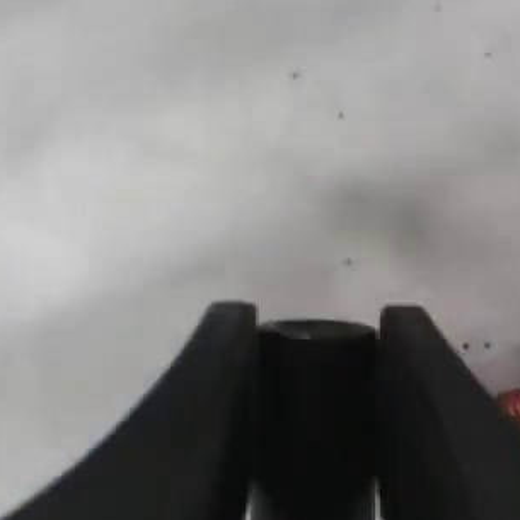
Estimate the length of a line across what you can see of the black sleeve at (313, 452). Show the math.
Actual size ≈ 1.5 cm
Edges: (259, 451), (373, 454)
Apparent size = √((373 - 259)² + (454 - 451)²) = 114 px
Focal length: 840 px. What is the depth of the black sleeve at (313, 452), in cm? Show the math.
Depth = focal length × actual size / apparent size = 840 × 1.5 / 114 = 11.1 cm
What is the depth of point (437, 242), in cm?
16.9
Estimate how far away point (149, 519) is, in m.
0.067
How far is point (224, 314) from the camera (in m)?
0.109
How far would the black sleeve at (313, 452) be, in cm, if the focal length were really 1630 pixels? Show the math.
Depth = focal length × actual size / apparent size = 1630 × 1.5 / 114 = 21.4 cm
